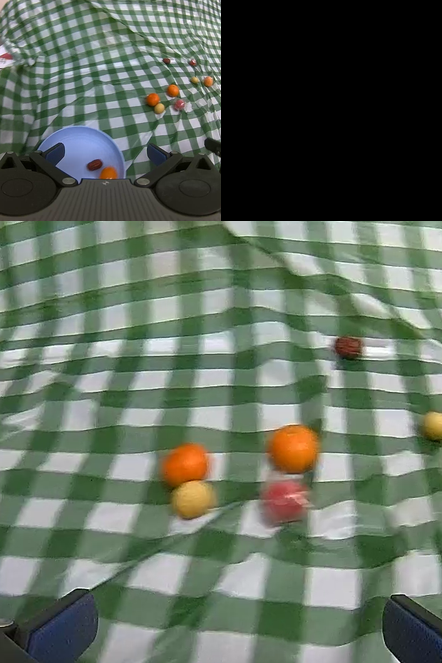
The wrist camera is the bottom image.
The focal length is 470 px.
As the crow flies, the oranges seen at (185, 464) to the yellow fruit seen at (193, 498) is 2.9 centimeters.
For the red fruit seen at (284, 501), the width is 3.0 centimeters.
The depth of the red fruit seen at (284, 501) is 31.1 centimeters.
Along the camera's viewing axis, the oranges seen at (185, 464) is 33.5 centimeters out.
